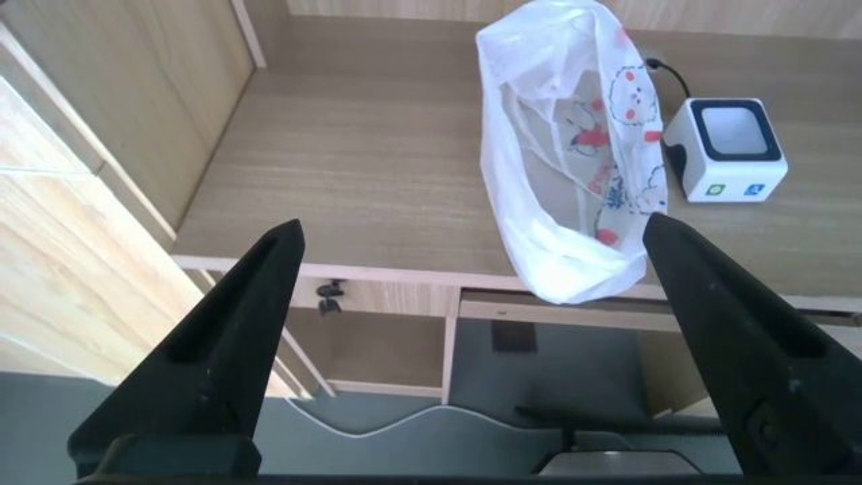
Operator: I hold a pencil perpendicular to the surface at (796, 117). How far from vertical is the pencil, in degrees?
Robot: 0
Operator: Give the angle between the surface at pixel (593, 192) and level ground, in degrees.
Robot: 5
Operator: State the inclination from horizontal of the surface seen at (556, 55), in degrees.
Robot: 86
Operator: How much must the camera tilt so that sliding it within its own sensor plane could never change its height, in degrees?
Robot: 34
